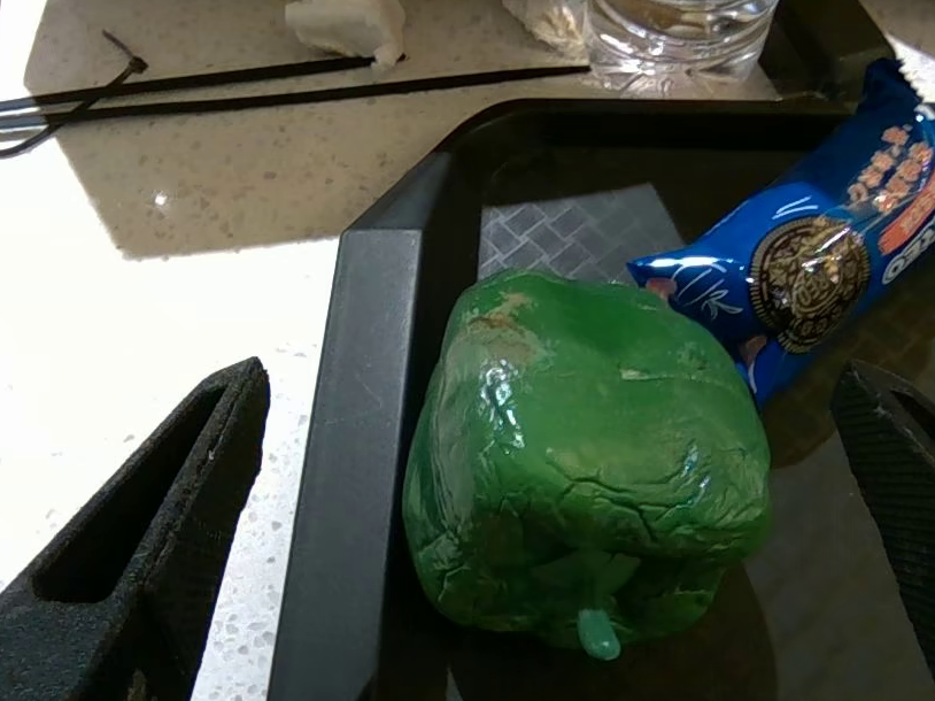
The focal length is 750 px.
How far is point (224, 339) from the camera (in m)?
0.247
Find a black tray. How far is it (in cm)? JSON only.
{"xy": [354, 447], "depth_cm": 19.7}
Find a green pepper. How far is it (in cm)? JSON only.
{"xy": [584, 468], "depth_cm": 14.2}
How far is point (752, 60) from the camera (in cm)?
28.4
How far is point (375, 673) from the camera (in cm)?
17.5
